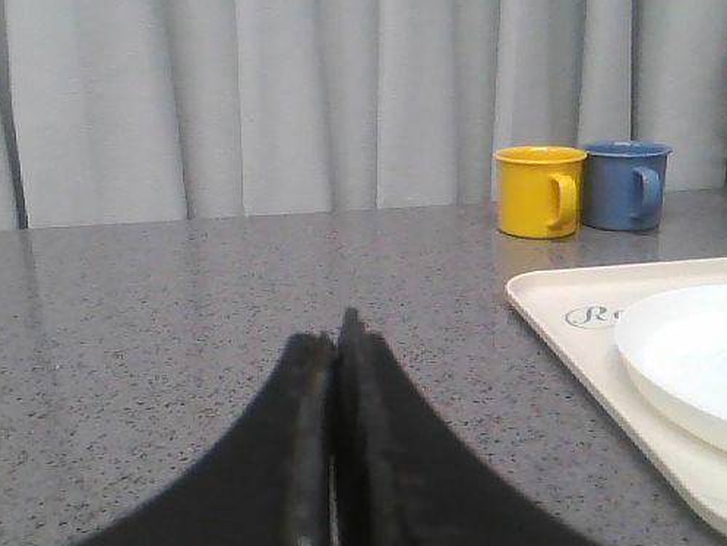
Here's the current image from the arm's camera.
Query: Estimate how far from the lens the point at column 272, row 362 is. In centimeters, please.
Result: 40.1 cm
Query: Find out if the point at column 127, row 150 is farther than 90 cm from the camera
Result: No
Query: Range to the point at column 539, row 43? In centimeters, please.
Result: 69.5 cm
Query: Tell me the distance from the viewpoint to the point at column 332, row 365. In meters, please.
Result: 0.114 m
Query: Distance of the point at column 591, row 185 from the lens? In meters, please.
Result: 0.626 m
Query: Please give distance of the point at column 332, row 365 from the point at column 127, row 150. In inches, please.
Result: 24.5 in
